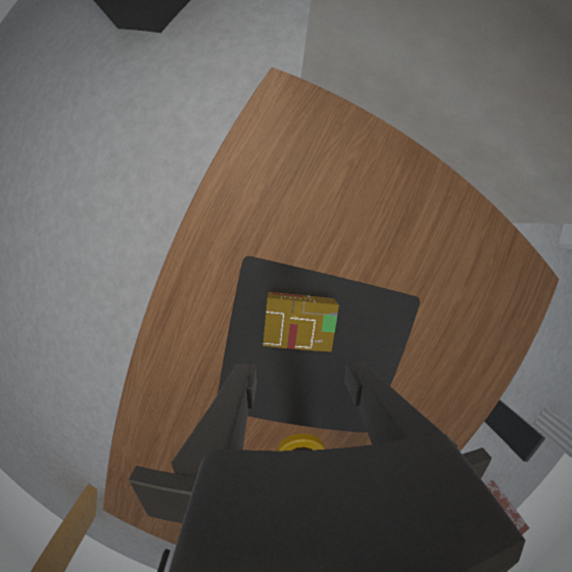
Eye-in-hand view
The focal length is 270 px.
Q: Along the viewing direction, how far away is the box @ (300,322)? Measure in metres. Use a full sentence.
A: Along the camera's viewing axis, the box @ (300,322) is 0.373 metres out.
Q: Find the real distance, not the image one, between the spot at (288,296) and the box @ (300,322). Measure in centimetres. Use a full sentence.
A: The spot at (288,296) and the box @ (300,322) are 4.1 centimetres apart.
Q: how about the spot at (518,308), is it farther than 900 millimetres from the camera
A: no
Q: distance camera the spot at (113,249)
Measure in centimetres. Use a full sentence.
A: The distance from the camera to the spot at (113,249) is 128.2 centimetres.
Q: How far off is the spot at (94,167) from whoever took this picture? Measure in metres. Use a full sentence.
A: Looking through the camera, the spot at (94,167) is about 1.194 metres away.
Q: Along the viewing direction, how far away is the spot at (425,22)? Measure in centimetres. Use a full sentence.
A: Along the camera's viewing axis, the spot at (425,22) is 23.9 centimetres out.
